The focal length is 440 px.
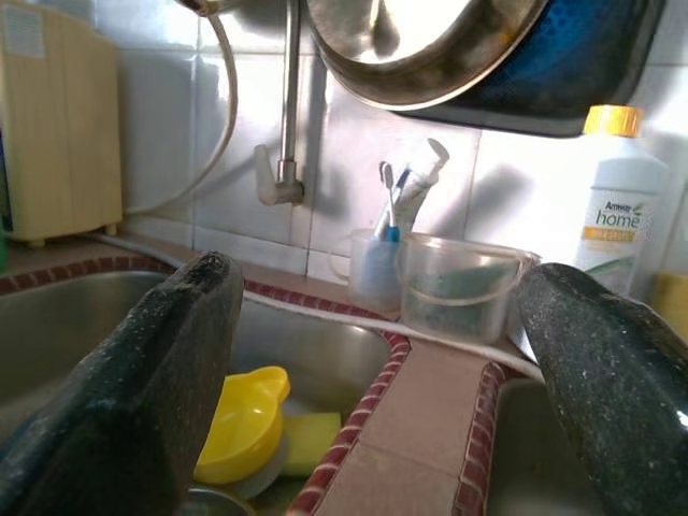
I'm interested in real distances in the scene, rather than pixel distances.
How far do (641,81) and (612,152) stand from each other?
127 mm

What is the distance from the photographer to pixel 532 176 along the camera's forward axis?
18.03 inches

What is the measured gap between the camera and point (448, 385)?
0.340m

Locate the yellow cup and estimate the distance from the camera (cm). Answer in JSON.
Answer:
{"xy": [245, 427], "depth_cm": 41.1}

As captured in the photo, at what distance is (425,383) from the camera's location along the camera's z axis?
13.42 inches

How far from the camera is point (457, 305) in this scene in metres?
0.384

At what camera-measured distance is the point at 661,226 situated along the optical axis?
42.3 centimetres

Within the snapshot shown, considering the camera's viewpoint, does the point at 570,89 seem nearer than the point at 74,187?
Yes

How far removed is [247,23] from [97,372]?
1.914 feet

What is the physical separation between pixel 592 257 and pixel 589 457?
0.335 meters

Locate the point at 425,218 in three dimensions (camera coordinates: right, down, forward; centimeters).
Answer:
(9.7, -4.0, 50.4)

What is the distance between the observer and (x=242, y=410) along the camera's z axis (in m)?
0.439

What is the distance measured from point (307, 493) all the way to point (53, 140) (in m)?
0.527

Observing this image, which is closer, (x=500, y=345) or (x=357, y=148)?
(x=500, y=345)

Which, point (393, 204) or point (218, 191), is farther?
point (218, 191)

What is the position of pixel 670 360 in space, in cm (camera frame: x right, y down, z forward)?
(4.7, 1.6, 6.2)

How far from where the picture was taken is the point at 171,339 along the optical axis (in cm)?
6.4

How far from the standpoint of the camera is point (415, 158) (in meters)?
0.420
